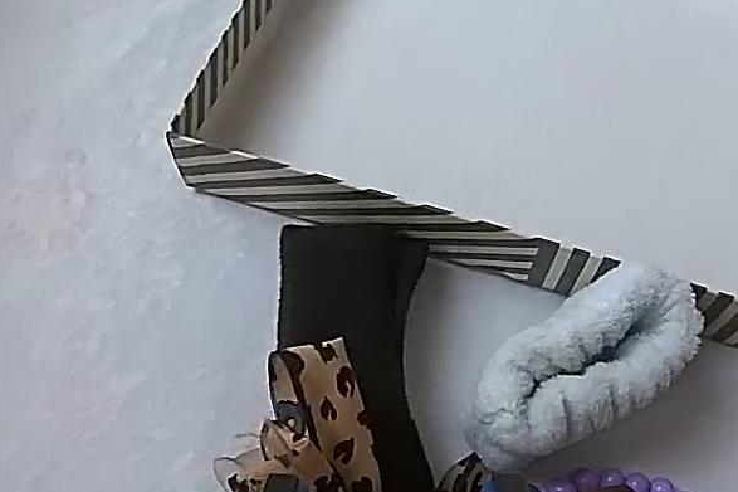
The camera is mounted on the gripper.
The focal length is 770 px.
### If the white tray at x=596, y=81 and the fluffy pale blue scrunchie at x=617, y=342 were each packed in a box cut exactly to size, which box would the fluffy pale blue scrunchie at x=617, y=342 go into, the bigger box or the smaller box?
The smaller box

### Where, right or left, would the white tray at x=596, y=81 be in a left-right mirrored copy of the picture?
Left

